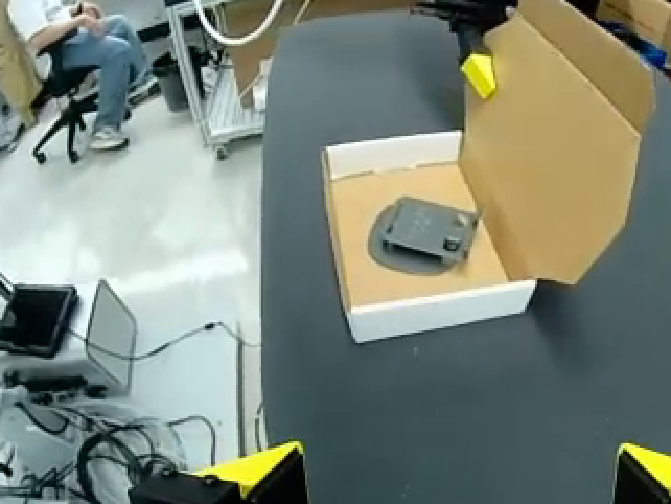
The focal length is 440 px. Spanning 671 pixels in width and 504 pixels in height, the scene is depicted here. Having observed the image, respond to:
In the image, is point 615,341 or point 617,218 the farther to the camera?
point 615,341

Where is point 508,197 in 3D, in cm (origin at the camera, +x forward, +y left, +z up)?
(35.3, -14.6, 4.8)

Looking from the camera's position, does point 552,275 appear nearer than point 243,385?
Yes

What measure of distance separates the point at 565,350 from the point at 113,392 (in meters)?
1.100

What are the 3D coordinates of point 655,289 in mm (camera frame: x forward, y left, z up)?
(329, -293, -32)

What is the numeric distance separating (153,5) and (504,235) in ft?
11.635

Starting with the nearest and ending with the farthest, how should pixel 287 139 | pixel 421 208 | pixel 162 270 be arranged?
pixel 421 208, pixel 287 139, pixel 162 270

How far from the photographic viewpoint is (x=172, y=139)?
1973 millimetres

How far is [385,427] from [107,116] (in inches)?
94.94

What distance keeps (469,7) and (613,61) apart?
0.671ft

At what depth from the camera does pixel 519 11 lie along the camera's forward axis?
0.328 m

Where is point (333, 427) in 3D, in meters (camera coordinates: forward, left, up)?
(0.298, 0.006, -0.124)

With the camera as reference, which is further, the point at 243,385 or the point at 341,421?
the point at 243,385

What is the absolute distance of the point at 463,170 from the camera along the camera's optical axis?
1.453ft

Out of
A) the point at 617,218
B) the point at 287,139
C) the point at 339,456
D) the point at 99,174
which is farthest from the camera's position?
the point at 99,174

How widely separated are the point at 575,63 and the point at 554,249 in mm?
139

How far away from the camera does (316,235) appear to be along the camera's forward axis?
41.7 centimetres

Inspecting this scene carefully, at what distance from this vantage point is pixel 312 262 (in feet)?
1.301

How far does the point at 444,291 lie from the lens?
356 mm

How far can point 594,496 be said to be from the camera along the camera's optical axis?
0.230 metres

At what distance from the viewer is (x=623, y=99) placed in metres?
0.214

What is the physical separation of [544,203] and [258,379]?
3.122 feet

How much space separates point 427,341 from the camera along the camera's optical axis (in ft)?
1.086
